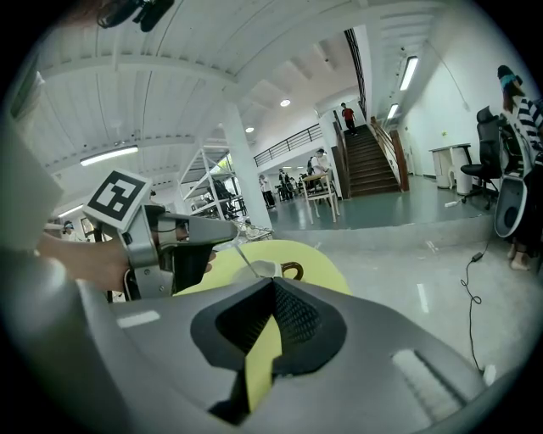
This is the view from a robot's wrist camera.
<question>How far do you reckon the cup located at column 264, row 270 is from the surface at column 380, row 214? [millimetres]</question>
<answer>approx. 1819 mm</answer>
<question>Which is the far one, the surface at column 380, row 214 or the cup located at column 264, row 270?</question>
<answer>the surface at column 380, row 214</answer>
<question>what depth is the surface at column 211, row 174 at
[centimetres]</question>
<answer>approx. 168.1 cm</answer>
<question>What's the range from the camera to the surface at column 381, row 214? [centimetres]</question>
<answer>approx. 138.3 cm</answer>
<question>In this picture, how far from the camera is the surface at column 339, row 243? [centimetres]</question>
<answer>approx. 147.2 cm</answer>
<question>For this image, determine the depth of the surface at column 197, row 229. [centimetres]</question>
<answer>approx. 13.5 cm</answer>
